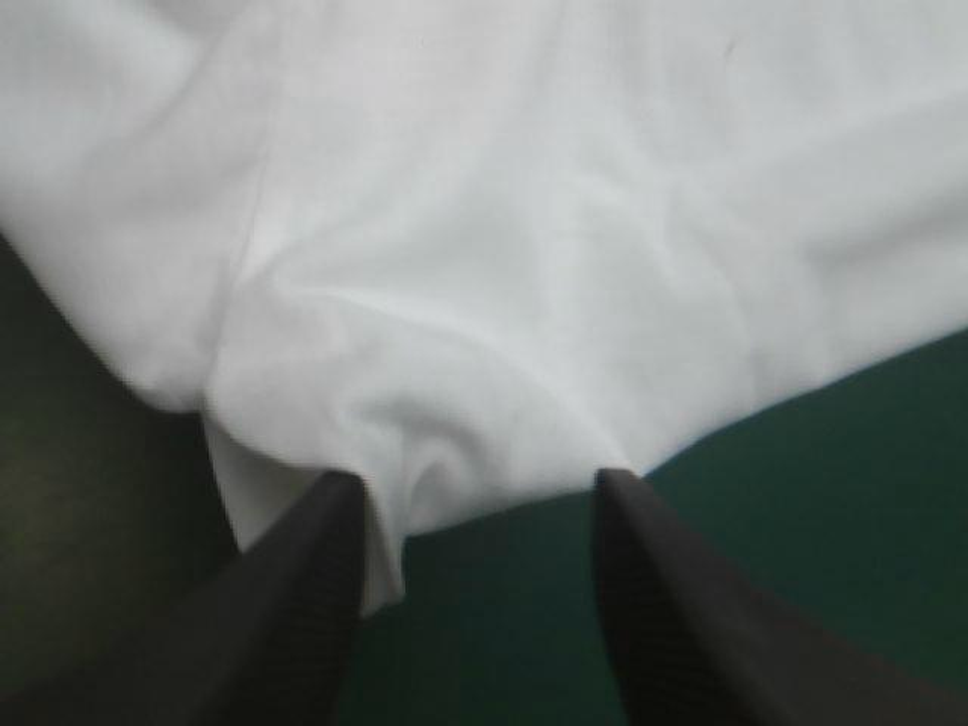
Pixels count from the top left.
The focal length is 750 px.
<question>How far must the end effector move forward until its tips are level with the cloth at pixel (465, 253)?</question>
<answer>about 5.3 cm</answer>
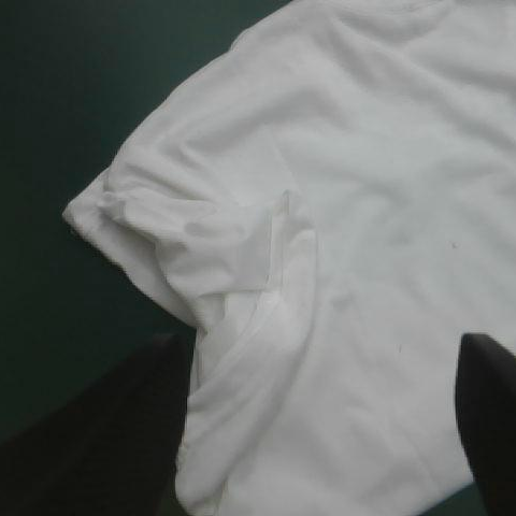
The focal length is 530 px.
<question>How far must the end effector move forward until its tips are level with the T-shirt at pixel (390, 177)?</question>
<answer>about 20.2 cm</answer>
